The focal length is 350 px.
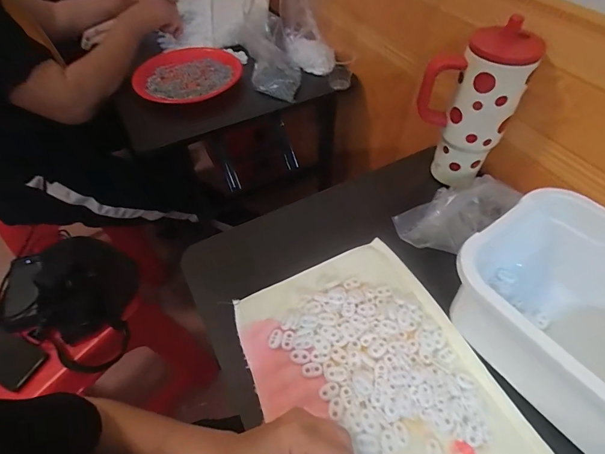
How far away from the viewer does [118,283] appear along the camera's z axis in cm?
75.8

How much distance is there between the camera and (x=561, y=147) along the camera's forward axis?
0.487 metres

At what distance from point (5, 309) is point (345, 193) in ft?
2.452

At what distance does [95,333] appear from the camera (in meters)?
0.719

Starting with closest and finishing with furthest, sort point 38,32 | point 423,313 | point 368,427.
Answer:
1. point 368,427
2. point 423,313
3. point 38,32

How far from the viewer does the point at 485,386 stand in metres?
0.381

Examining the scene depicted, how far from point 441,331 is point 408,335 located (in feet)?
0.135

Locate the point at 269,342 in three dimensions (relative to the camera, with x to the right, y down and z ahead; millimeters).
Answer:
(-39, 134, 411)

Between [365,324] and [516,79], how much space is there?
347mm

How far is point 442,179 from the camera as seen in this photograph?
57.2cm

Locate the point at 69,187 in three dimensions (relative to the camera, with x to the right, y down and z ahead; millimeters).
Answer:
(-581, -98, 882)

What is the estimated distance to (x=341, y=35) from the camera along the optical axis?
0.899 meters

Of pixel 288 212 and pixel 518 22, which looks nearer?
pixel 518 22

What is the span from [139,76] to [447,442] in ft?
2.981

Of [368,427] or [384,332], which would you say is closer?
[368,427]

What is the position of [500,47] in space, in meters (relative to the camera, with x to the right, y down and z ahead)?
(0.255, -0.231, 0.454)

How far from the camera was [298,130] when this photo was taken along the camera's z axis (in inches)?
35.75

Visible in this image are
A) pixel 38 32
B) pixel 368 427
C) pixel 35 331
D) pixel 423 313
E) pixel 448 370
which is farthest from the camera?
pixel 38 32

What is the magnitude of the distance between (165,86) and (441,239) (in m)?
0.728

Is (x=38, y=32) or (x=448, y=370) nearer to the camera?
(x=448, y=370)

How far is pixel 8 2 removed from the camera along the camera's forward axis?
2.855 ft

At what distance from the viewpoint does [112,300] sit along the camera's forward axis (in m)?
0.739

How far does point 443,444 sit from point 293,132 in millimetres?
743
